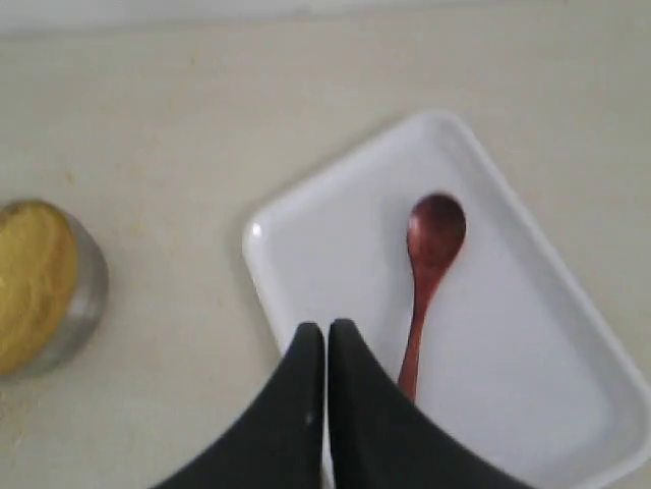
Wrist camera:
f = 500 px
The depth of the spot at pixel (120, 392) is 402 mm.
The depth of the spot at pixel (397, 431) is 74 mm.
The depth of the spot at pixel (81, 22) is 525 mm.
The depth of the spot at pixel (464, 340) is 339 mm.
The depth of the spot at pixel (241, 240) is 413 mm.
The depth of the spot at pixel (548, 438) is 308 mm.
